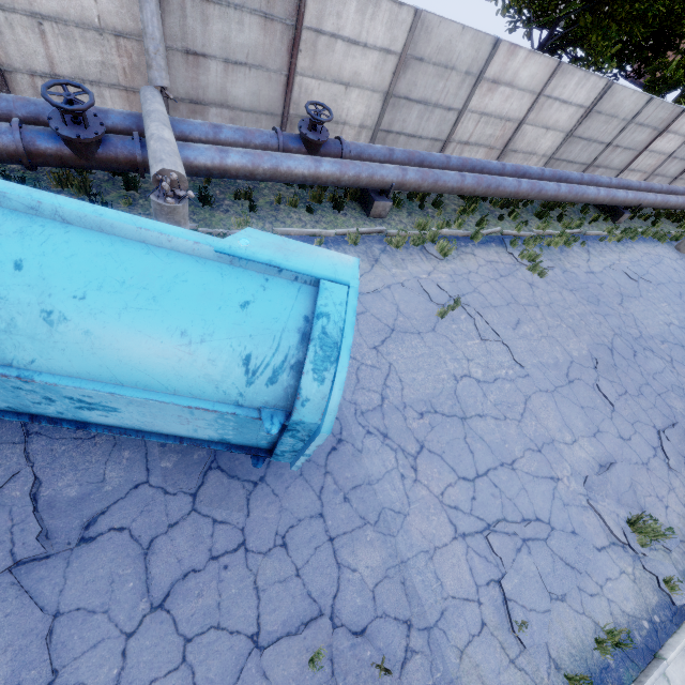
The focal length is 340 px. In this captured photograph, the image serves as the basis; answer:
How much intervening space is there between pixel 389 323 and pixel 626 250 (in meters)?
12.3

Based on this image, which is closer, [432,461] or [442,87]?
[432,461]

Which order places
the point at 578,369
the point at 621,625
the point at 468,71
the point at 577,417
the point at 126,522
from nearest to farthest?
1. the point at 126,522
2. the point at 621,625
3. the point at 577,417
4. the point at 578,369
5. the point at 468,71

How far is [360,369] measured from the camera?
6.19m

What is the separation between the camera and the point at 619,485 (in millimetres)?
6293

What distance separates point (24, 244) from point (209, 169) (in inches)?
189

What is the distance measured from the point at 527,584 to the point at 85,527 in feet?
18.8

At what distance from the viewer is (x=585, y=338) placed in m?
8.94

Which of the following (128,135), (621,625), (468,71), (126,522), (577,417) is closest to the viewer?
(126,522)

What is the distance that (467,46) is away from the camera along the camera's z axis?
31.1ft

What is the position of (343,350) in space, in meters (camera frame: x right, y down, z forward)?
(0.00, 0.07, 2.93)

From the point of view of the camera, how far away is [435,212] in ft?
34.4

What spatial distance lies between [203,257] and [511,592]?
18.7ft

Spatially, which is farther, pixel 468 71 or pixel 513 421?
pixel 468 71

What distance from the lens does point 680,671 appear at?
15.7 feet

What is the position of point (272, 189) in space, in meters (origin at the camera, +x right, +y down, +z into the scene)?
(-1.77, -3.84, 8.62)

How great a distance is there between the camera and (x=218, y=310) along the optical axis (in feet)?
9.43

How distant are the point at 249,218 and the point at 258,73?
3966 millimetres

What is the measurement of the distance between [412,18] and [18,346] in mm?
10741

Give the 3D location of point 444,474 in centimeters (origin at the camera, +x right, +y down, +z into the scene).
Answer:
(164, 212, 548)

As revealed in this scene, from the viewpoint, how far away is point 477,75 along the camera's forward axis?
10.3 metres

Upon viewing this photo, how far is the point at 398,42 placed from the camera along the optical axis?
28.7 ft
